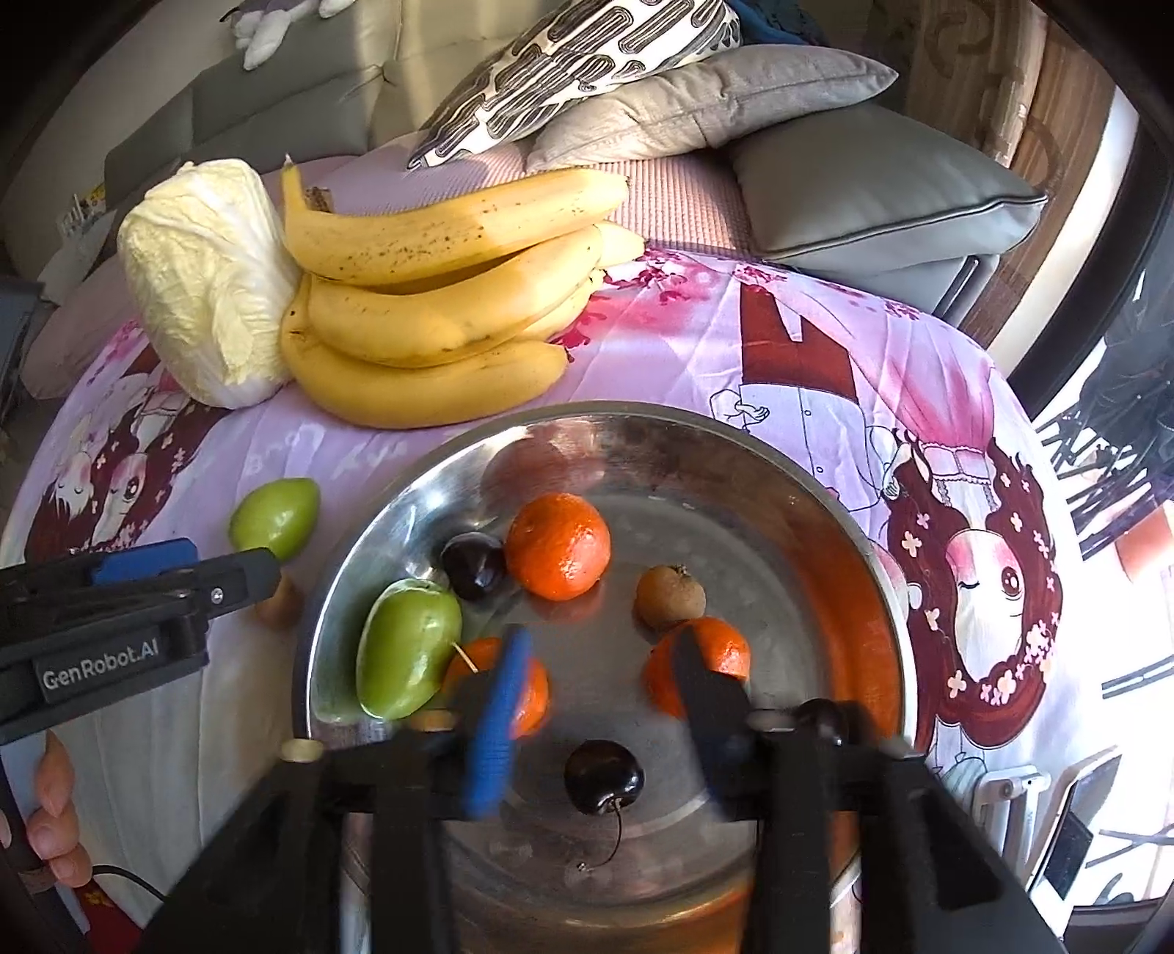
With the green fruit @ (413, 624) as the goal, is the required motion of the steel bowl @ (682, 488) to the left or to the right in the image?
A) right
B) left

B) left

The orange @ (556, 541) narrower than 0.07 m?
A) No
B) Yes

B) Yes

